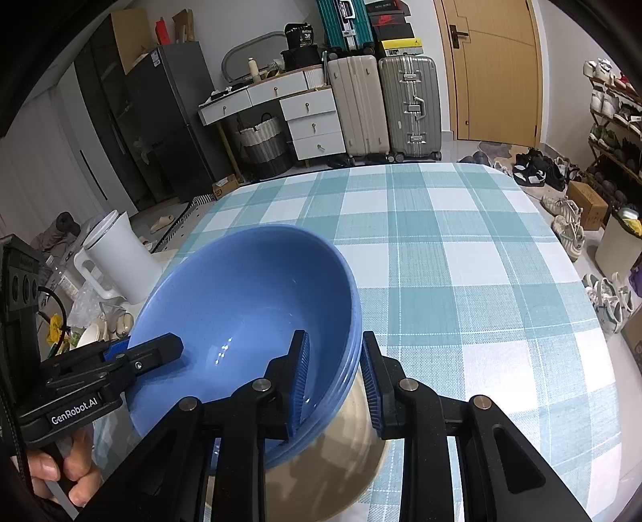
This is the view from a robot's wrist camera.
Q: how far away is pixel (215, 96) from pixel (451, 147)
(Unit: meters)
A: 2.16 m
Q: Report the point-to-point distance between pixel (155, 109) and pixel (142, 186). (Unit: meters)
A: 1.23 m
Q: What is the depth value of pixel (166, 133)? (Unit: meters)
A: 1.64 m
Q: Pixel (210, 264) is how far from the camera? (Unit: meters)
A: 0.20 m
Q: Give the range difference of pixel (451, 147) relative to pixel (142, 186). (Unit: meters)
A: -0.44 m
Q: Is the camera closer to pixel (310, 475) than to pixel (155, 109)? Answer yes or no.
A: yes
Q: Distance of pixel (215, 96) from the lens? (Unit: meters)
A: 1.51 m
